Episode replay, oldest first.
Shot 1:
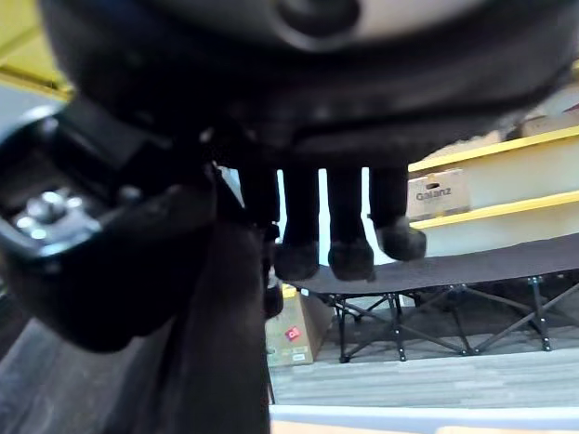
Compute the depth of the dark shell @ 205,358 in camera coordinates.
approx. 0.049 m
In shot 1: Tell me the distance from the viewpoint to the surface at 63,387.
approx. 0.047 m
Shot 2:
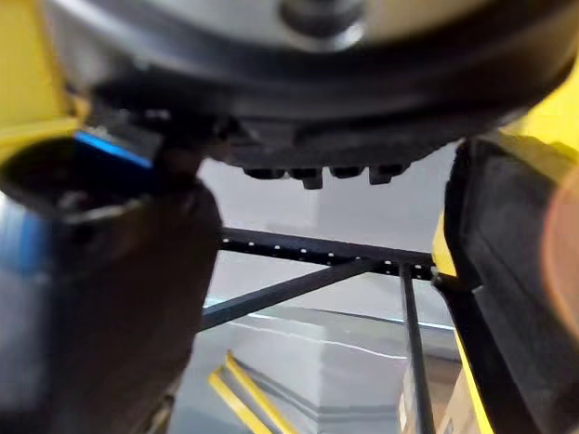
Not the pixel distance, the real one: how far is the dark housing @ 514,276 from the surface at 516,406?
approx. 0.072 m
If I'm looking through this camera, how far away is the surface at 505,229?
approx. 0.180 m
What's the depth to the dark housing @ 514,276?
approx. 0.168 m
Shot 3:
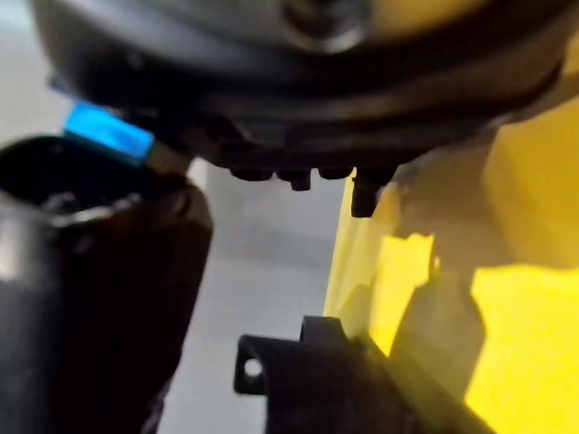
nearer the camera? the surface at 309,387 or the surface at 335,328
the surface at 309,387
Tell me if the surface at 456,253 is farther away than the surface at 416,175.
no
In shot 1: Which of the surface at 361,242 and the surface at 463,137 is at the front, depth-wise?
the surface at 463,137
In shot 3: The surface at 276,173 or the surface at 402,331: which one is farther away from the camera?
the surface at 276,173
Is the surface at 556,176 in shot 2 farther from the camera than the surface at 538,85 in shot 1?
yes
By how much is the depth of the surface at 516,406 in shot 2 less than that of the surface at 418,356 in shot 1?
1.363 m
